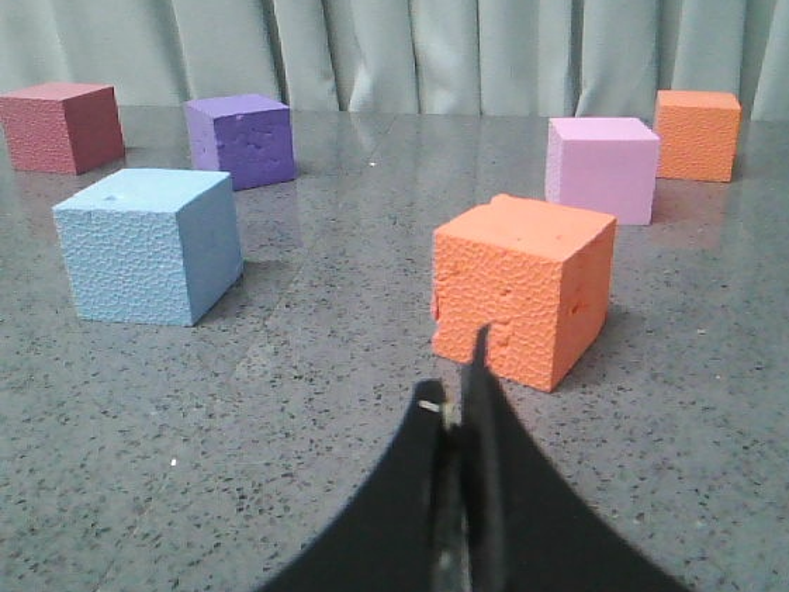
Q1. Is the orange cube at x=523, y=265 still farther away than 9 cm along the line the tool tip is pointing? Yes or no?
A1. yes

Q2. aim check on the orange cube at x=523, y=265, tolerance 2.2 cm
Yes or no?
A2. no

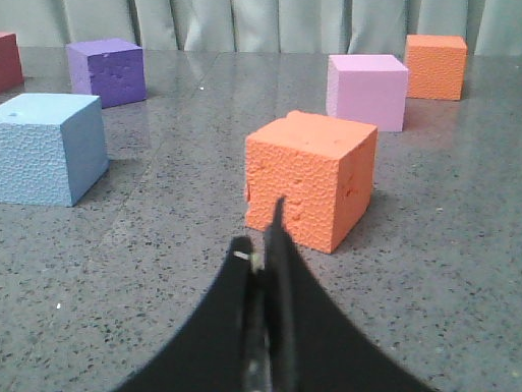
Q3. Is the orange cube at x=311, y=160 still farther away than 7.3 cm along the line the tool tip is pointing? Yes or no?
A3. yes

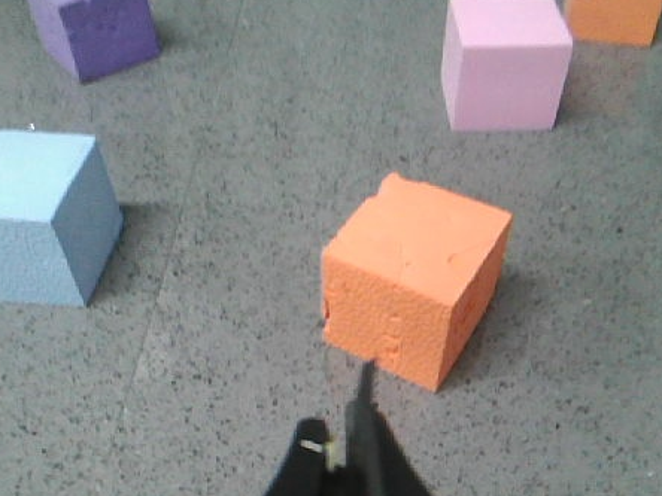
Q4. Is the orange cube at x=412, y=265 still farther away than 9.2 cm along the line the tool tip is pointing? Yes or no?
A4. yes

